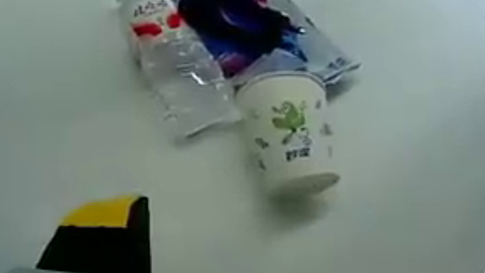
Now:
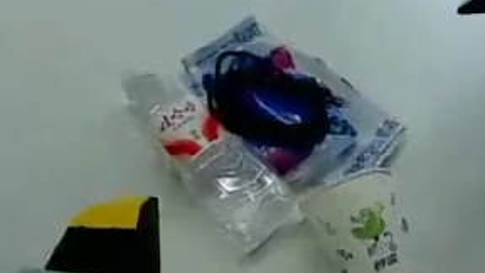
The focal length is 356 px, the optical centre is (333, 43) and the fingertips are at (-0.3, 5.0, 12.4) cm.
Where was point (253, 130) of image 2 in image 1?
[209, 30]
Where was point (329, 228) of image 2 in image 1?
[253, 114]
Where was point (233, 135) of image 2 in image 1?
[191, 29]
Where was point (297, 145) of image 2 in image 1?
[246, 51]
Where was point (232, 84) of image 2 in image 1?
out of view
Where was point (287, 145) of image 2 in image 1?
[237, 50]
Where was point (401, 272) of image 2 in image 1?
[312, 166]
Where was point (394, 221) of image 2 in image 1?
[315, 123]
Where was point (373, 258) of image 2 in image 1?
[285, 148]
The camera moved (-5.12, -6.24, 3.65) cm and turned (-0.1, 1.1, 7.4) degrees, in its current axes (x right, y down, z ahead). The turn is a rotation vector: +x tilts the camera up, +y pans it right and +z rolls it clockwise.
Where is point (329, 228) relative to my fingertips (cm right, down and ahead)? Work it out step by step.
Same point in image 1: (253, 114)
Lens distortion: too large to triangulate
Depth by eye ≈ 21.2 cm
Right of the camera ≈ -0.3 cm
Down from the camera ≈ 12.2 cm
From the fingertips = (right, down, depth) - fingertips = (-0.3, 12.2, 21.2) - (-0.3, 5.0, 12.4) = (0.0, 7.2, 8.8) cm
Between the fingers? no
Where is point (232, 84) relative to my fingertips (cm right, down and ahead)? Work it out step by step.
Same point in image 1: out of view, so can't triangulate
Depth by eye ≈ 30.1 cm
Right of the camera ≈ -8.8 cm
Down from the camera ≈ 3.6 cm
From the fingertips = (right, down, depth) - fingertips = (-8.8, 3.6, 30.1) - (-0.3, 5.0, 12.4) = (-8.5, -1.4, 17.7) cm
Between the fingers? no
